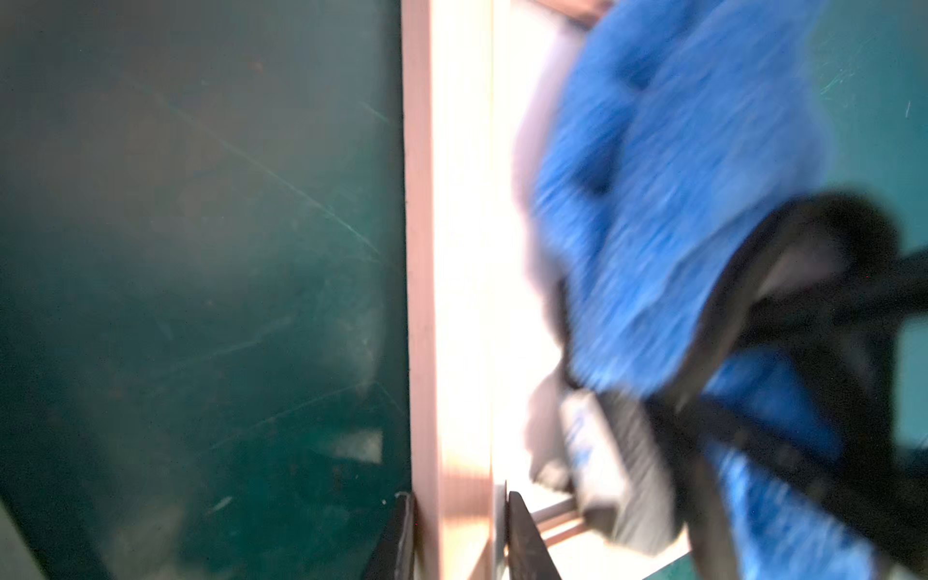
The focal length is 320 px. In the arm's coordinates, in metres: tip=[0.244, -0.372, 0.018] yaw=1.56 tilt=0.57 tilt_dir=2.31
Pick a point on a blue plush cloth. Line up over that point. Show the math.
Blue plush cloth: at (688, 137)
Spot straight below the gripper: (460, 483)
Error right in the picture ≈ 0.035 m
Error up in the picture ≈ 0.084 m
Picture right, in the arm's axes = (cos(yaw), sin(yaw)) = (cos(1.56), sin(1.56)) = (0.011, 1.000)
Picture up, in the arm's axes = (-sin(yaw), cos(yaw)) = (-1.000, 0.011)
Move = error right * picture right + error up * picture up = 0.035 * (0.011, 1.000) + 0.084 * (-1.000, 0.011) = (-0.084, 0.036) m
New position = tip + move = (0.244, -0.372) + (-0.084, 0.036) = (0.160, -0.336) m
Distance to move = sqrt((-0.084)^2 + 0.036^2) = 0.091 m
Lined up already (within 0.02 m)? 0.091 >= 0.02, so no
